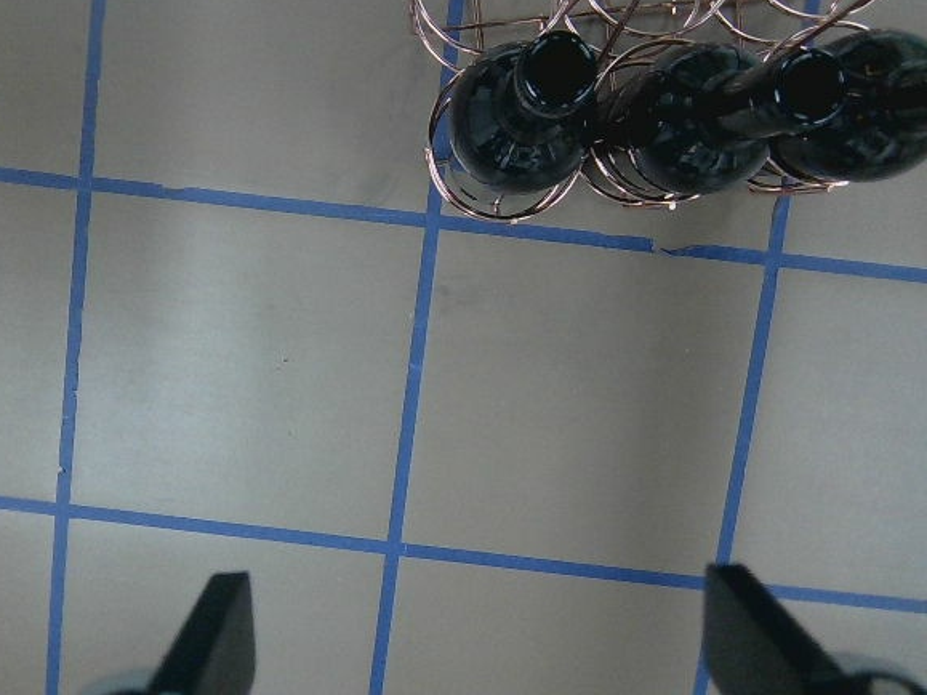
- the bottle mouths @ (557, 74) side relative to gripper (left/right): Right
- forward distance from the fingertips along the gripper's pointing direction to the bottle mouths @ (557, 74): 4 inches
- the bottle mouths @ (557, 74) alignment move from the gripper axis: Right 1 inch, up 5 inches
